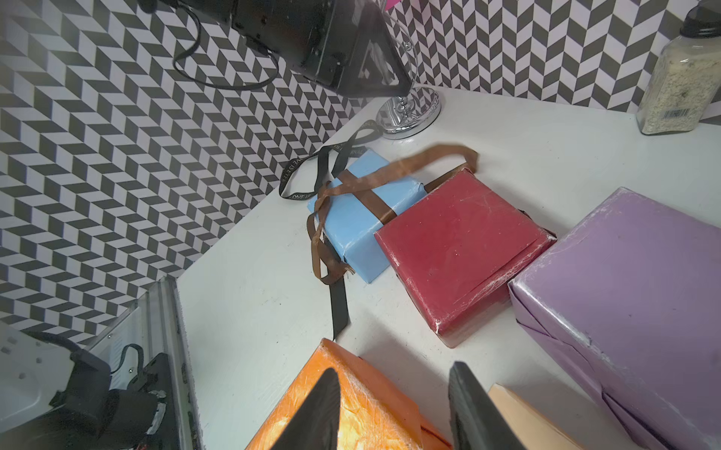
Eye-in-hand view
How far ahead along the tool axis is the brown ribbon at column 406, row 166 from the TCP? Roughly is fine.
Answer: Approx. 29 centimetres
Lateral offset direction of the light blue box at column 351, row 222 relative to the TCP: left or right?
Answer: Left
Sideways move to line up with the brown ribbon at column 406, row 166, please. Roughly is fine.
Answer: Right: 4 centimetres
So is the lilac box at column 617, row 299 left of the fingers, or right of them?
Answer: Right
